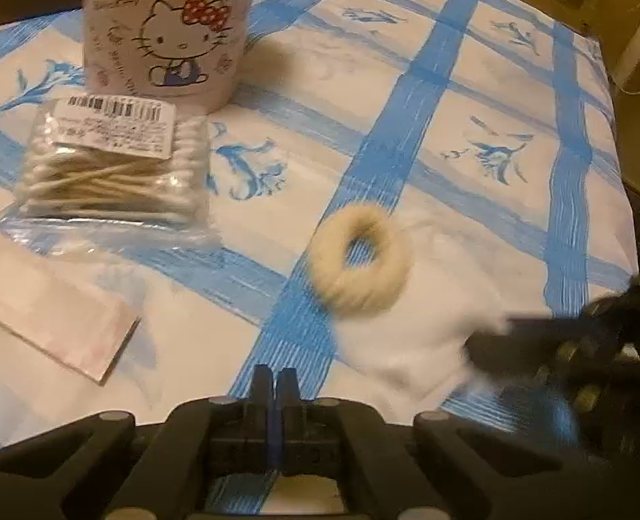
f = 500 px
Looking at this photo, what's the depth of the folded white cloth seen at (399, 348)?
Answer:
7.6 in
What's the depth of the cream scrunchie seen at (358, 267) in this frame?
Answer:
8.2 in
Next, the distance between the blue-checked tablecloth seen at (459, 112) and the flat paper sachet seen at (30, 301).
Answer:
10.5 in
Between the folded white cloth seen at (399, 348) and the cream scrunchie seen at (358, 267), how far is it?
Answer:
1.5 in
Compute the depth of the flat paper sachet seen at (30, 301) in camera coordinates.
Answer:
6.1 in
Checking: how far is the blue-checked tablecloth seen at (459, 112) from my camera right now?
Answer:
12.0 in
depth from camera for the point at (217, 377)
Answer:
6.5 in
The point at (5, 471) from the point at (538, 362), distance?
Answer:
6.7 in
